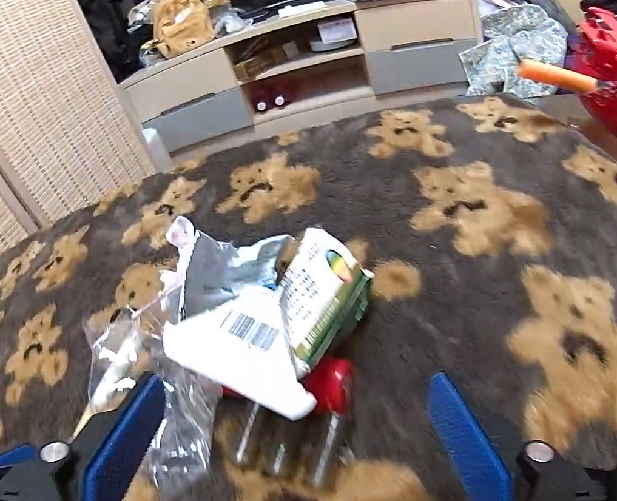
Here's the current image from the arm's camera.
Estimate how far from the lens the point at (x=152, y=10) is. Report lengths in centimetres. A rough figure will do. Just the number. 127
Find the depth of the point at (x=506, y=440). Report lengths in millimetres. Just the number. 74
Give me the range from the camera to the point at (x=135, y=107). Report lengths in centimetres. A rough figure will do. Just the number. 141
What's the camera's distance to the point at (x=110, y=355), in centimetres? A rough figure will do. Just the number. 27
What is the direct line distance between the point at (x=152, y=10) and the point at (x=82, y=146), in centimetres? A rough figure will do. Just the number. 89
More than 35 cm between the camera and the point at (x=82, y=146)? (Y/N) Y
